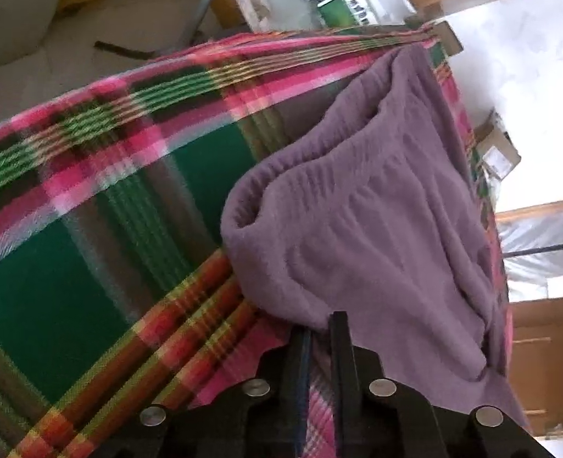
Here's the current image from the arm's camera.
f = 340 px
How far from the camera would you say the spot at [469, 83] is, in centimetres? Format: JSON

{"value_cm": 120.9}

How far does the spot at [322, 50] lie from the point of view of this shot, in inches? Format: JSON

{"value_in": 7.7}

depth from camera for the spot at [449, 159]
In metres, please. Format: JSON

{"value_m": 0.298}

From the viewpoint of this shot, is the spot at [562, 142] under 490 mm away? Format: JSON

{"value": false}

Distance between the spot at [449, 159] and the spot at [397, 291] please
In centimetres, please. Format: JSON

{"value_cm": 19.3}

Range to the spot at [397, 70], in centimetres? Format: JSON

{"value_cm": 23.4}

